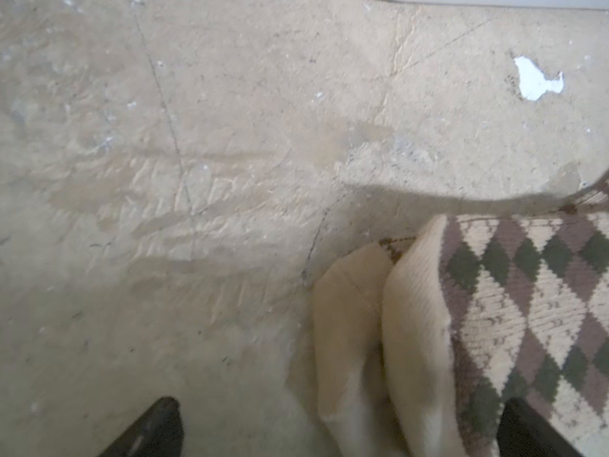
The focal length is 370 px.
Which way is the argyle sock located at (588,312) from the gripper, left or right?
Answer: right
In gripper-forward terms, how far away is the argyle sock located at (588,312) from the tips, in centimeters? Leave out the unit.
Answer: 4.7
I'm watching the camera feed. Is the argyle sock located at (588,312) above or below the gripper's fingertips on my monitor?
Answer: above
